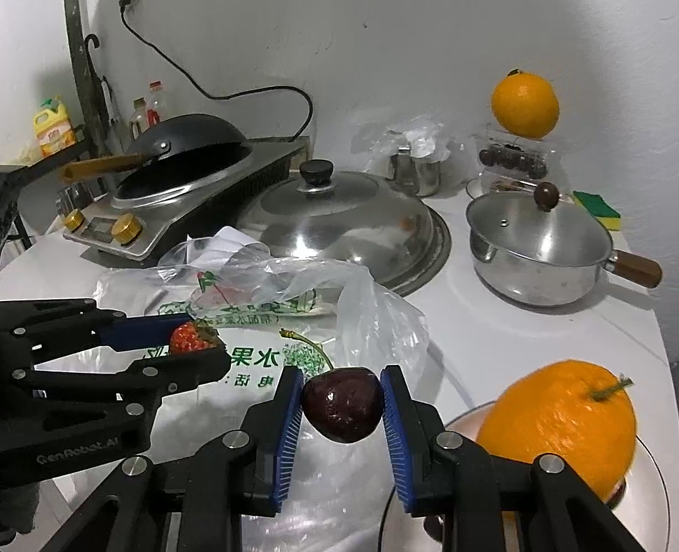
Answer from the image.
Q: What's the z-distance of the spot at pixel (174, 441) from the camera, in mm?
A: 224 millimetres
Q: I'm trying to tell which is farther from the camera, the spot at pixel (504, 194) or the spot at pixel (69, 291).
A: the spot at pixel (69, 291)
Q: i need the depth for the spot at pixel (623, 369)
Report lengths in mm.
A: 225 millimetres
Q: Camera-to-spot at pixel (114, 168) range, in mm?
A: 423 millimetres
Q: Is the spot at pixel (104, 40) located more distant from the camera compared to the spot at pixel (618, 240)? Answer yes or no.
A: yes
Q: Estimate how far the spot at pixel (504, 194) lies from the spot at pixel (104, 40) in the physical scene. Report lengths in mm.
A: 1299 millimetres
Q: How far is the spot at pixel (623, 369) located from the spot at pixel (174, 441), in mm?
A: 393 millimetres
